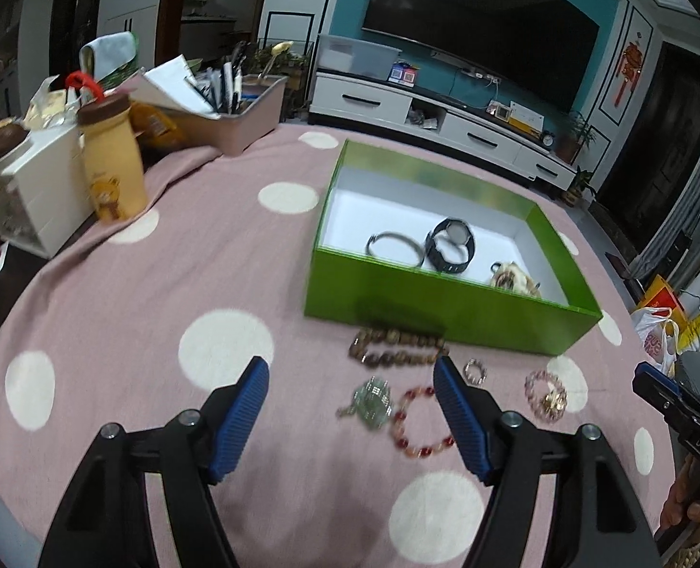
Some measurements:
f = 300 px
In this photo, of pixel (x=112, y=397) and pixel (x=124, y=209), the one closer to the camera is pixel (x=112, y=397).
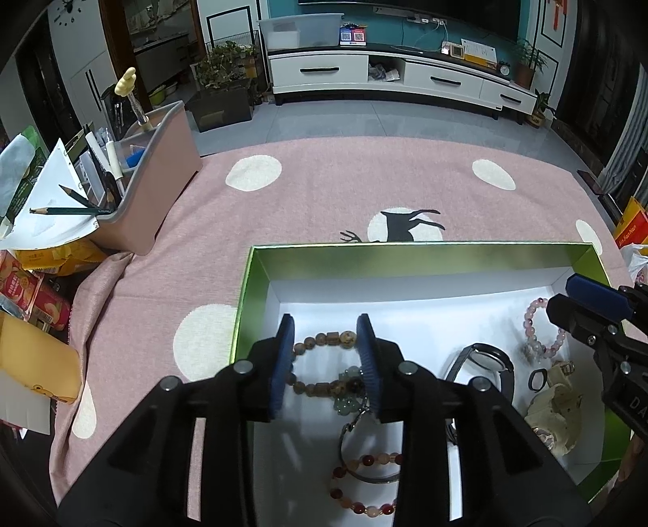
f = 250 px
In this photo, of pixel (x=440, y=204) and pixel (x=145, y=305), the one closer to the camera is pixel (x=145, y=305).
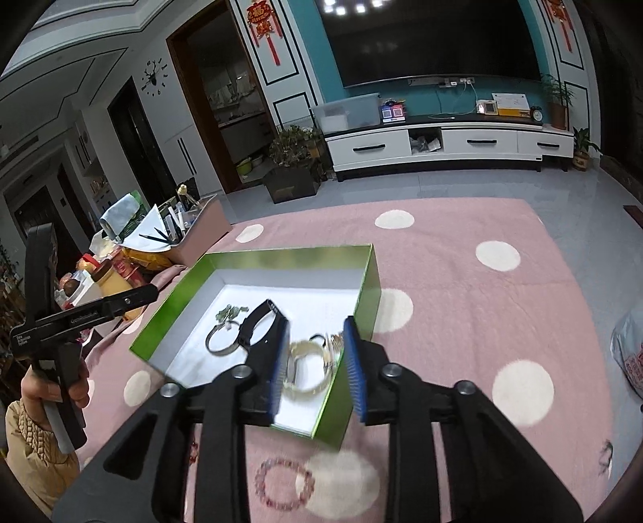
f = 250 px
In this photo, of pixel (x=353, y=85) and pixel (x=210, y=225), the one closer to the camera is pixel (x=210, y=225).
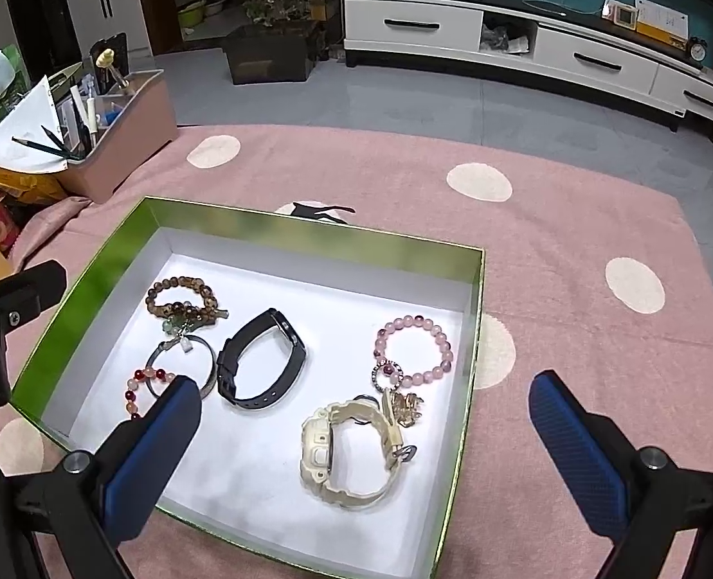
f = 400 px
In this photo, of pixel (x=181, y=404) and pixel (x=550, y=275), the one closer to the camera is pixel (x=181, y=404).
